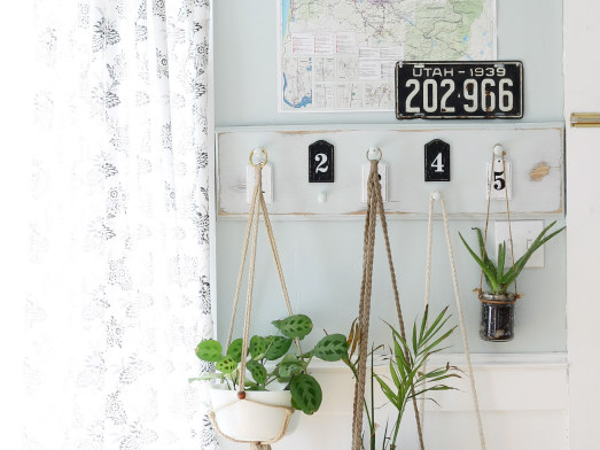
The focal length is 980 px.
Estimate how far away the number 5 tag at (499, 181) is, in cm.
246.1
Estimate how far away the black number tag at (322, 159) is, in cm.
246.1
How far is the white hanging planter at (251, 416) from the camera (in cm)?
227.7
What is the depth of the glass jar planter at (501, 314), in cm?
240.6
